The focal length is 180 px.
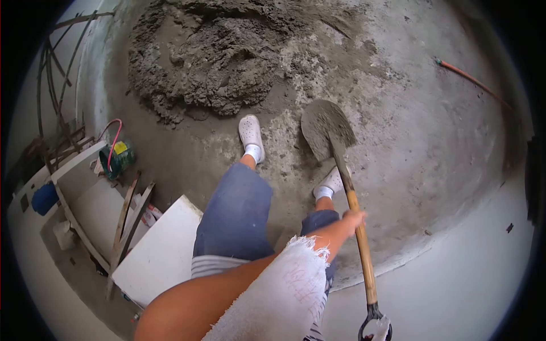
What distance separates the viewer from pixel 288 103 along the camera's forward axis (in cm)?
78.4

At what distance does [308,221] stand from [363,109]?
58.5cm

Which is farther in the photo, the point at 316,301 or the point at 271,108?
the point at 271,108

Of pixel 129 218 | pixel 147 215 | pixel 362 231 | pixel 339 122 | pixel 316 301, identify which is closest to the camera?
pixel 316 301

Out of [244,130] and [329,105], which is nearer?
[329,105]

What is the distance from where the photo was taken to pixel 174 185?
1.38 m

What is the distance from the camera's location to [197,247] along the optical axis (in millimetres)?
439

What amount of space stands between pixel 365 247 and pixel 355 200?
0.540ft

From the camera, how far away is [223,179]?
565 mm

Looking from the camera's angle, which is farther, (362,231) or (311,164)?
(311,164)

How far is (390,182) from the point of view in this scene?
2.798ft

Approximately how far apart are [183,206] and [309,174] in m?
0.98

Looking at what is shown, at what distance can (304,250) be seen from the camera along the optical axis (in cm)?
19.3

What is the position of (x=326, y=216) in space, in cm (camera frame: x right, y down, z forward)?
(21.1, 14.0, 66.6)

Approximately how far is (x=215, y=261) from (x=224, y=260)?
0.03 metres

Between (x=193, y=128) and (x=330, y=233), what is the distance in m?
1.00

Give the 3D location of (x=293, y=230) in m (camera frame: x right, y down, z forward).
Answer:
(0.145, 0.343, 1.189)

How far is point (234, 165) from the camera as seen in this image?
68.2 centimetres

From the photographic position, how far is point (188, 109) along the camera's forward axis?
2.920 ft

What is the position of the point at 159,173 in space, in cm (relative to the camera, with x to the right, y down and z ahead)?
(-105.0, -7.4, 136.5)

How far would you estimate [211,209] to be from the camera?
0.48 metres

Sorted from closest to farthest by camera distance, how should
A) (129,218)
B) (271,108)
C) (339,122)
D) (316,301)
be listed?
(316,301), (339,122), (271,108), (129,218)

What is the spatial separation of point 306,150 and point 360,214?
18.90 inches
